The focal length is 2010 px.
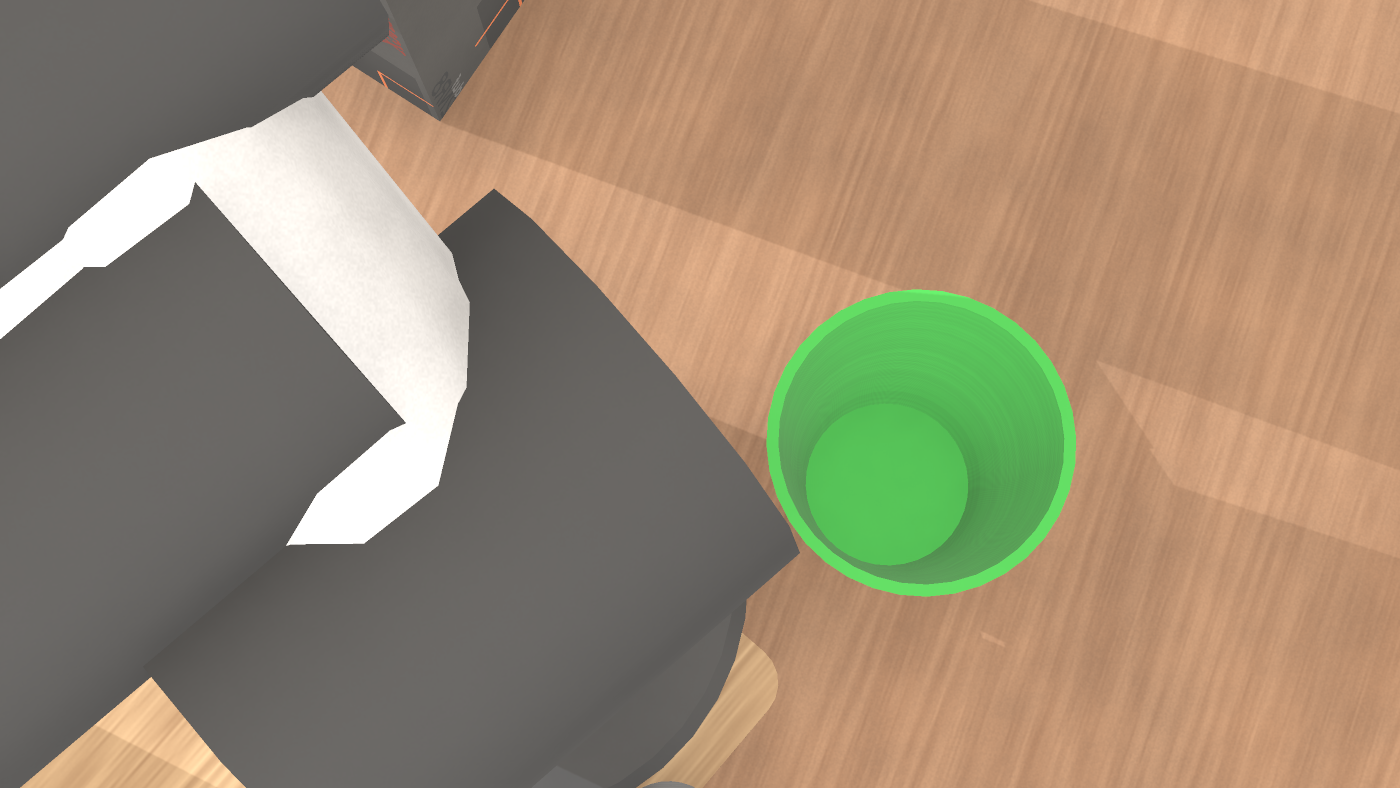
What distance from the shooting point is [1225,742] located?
0.592 meters

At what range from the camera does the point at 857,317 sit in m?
0.512

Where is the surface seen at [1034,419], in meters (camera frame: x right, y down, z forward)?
(0.088, 0.007, 0.528)

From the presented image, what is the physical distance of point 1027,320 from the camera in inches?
24.09

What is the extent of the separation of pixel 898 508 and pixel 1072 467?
4.01 inches

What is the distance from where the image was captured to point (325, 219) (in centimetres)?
37.2

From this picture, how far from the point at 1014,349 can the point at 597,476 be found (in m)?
0.160

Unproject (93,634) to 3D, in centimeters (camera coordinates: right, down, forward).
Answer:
(-11.1, 4.4, 36.7)

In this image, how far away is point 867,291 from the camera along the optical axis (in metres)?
0.614

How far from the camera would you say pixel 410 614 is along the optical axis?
0.389 m

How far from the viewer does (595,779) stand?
55.6 cm

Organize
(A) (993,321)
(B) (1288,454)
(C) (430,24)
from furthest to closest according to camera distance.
1. (B) (1288,454)
2. (C) (430,24)
3. (A) (993,321)

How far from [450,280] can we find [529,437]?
0.118 ft

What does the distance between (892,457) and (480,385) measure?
0.231 metres

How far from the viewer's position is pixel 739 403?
608mm

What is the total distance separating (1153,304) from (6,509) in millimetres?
371

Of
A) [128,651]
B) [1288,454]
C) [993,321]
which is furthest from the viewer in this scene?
[1288,454]

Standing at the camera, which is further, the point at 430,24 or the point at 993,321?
the point at 430,24

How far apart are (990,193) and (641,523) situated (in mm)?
257

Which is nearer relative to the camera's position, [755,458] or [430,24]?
[430,24]

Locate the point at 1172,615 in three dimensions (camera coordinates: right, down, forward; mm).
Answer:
(140, 66, 598)

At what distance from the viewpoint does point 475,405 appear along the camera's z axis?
1.292 ft

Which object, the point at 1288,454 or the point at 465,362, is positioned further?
the point at 1288,454
